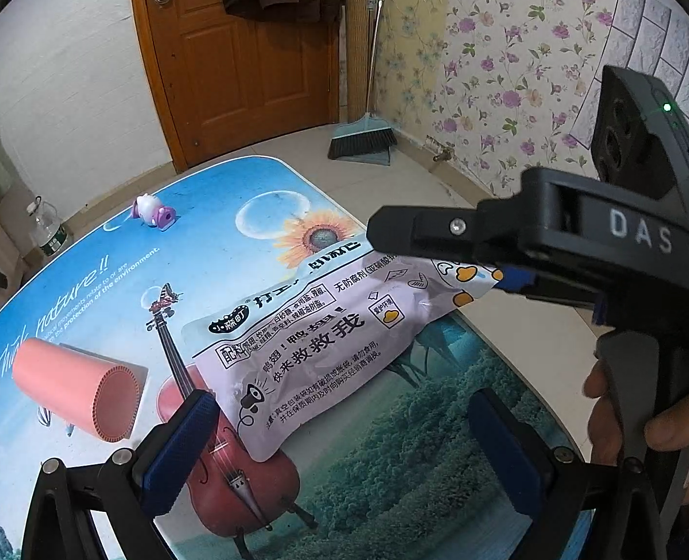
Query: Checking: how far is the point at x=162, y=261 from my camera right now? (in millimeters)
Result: 167 millimeters
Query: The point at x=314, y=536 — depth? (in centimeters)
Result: 7.9 centimeters
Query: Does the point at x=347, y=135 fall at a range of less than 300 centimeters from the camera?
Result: yep
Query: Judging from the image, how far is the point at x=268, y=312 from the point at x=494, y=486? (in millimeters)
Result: 122 millimeters
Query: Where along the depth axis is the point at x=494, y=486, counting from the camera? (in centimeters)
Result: 8.8 centimeters
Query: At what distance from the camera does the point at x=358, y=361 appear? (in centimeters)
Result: 11.9 centimeters
